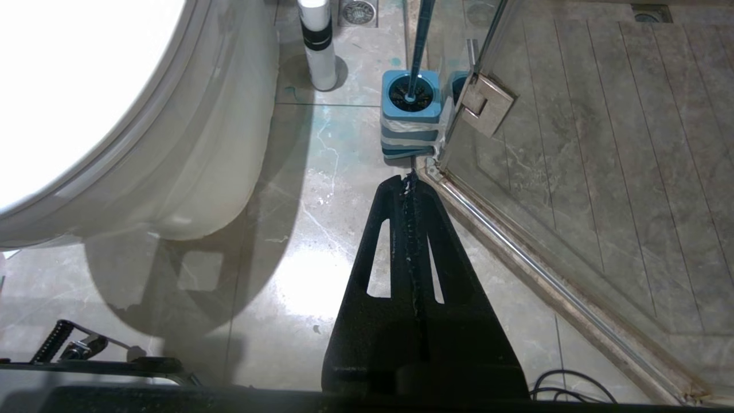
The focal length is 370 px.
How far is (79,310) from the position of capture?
669 mm

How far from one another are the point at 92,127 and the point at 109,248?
0.493m

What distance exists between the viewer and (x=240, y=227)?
0.727 meters

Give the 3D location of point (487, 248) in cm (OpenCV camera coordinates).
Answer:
(23.5, 7.7, 72.9)

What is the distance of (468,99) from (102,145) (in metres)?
0.429

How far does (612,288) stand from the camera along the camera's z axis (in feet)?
1.908

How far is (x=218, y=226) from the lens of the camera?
69.3 cm

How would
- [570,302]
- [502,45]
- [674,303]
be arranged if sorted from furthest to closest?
1. [570,302]
2. [674,303]
3. [502,45]

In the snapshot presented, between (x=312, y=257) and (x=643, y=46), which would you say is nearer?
(x=643, y=46)

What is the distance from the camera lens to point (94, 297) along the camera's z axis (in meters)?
0.677

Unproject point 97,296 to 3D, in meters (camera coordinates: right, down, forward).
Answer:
(-0.502, 0.161, 0.678)

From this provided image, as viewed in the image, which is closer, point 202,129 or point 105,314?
point 202,129

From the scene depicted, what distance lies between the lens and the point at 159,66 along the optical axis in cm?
33.4

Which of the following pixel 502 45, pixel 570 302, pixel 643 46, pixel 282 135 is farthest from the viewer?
pixel 282 135

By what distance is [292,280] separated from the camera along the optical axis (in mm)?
693

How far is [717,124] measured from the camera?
322 millimetres

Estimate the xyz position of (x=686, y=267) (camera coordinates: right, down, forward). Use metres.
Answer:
(0.393, 0.070, 0.450)

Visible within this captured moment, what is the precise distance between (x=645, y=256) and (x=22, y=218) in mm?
687

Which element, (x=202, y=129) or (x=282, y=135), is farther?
(x=282, y=135)

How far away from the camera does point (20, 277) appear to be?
2.261 ft

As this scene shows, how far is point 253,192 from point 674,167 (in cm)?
66.8

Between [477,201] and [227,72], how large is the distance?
48.1 cm

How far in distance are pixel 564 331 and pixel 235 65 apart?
0.723 meters
